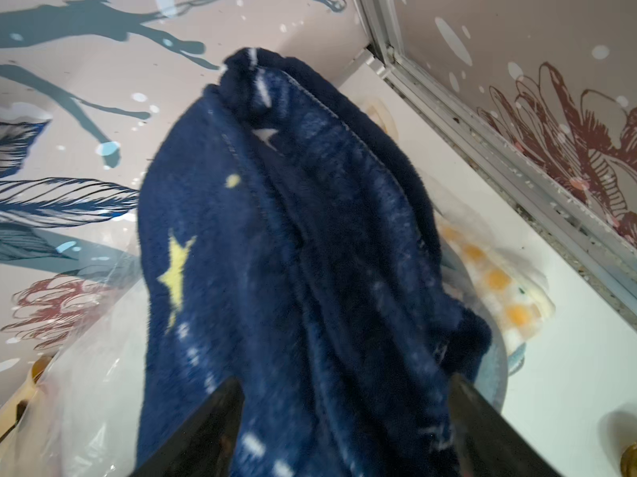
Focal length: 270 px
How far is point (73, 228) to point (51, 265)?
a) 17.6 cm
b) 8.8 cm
b)
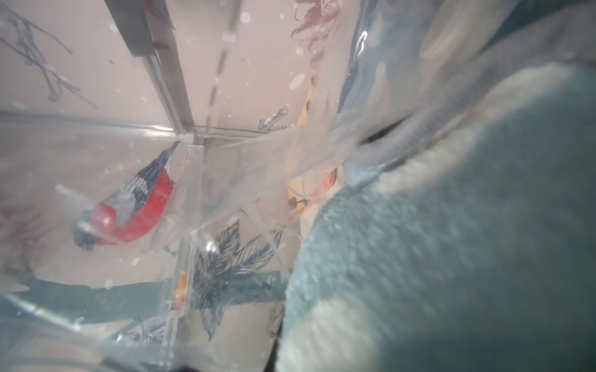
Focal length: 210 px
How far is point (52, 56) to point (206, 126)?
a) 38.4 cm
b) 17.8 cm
a)
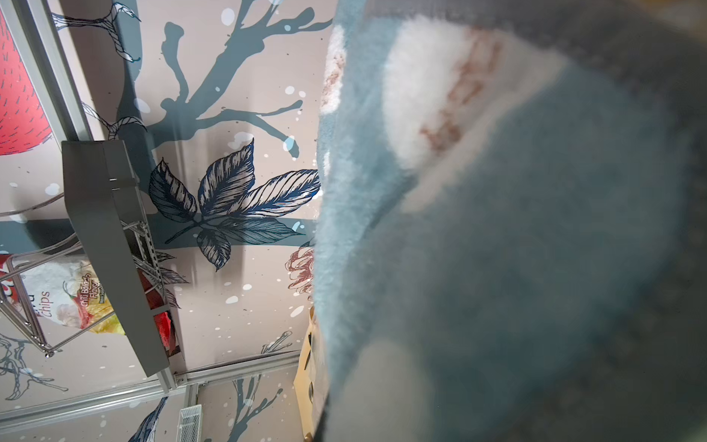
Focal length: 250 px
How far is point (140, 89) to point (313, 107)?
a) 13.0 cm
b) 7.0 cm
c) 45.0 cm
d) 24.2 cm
d)
